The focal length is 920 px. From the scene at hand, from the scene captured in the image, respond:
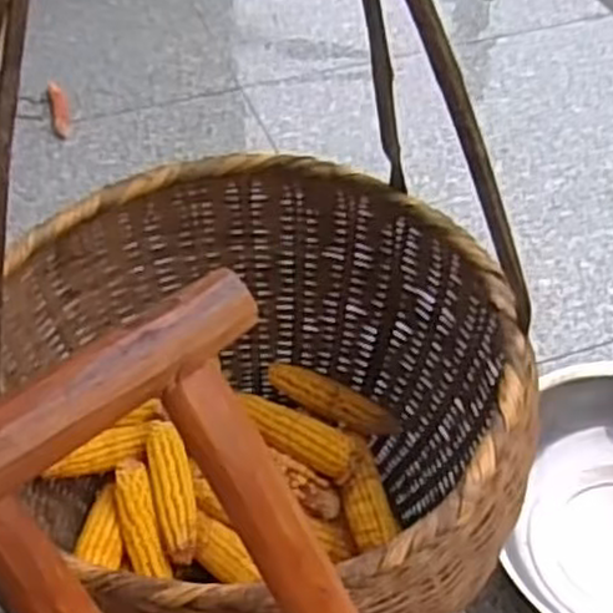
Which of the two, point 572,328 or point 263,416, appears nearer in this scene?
point 263,416

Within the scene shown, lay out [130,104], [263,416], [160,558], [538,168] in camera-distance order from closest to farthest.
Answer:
[160,558] < [263,416] < [538,168] < [130,104]

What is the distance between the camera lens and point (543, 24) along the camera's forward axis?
1.894m

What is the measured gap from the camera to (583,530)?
1.065m

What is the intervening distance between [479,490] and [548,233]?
2.857 ft

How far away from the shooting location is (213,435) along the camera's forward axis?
458mm

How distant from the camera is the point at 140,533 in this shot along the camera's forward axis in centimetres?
95.7

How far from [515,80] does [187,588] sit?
1.409m

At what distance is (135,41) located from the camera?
6.263 feet

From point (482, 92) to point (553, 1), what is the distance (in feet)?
1.143

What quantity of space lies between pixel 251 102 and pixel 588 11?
0.729m

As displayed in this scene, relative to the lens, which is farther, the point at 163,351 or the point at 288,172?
the point at 288,172

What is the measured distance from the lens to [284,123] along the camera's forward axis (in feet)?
5.538

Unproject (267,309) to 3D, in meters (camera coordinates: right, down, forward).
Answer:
(-0.048, 0.005, 1.126)

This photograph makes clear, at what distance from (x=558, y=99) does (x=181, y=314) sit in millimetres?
1447

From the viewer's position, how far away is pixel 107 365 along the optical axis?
0.430 m

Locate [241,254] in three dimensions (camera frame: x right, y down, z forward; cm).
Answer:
(-7.6, -5.9, 108.4)

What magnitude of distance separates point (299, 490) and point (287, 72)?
1023 mm

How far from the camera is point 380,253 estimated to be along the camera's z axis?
103.1 cm

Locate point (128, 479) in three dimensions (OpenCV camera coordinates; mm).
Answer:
(-189, 184, 974)

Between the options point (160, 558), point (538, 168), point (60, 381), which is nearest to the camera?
point (60, 381)

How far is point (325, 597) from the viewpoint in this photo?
492 millimetres
